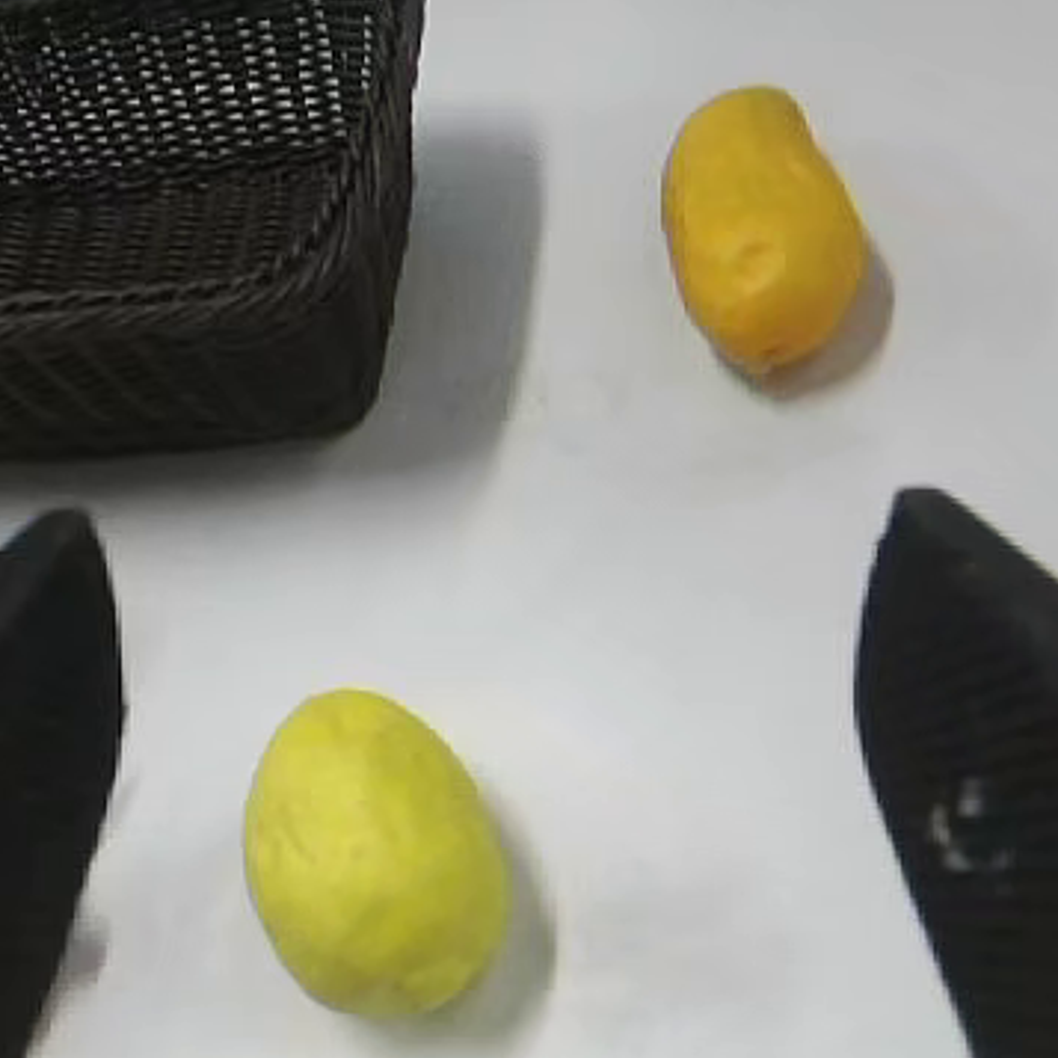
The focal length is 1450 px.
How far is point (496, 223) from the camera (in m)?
0.55
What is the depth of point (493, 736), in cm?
40.7
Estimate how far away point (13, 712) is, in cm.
9.7
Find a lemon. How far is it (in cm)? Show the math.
Position in the image: (769, 241)
Edges: (674, 270), (844, 186)
Size in pixels = √((844 - 674)² + (270 - 186)²) = 190 px
Actual size ≈ 5.9 cm
Distance from the camera = focal length × actual size / size in pixels = 1450 × 5.9 / 190 = 45.0 cm
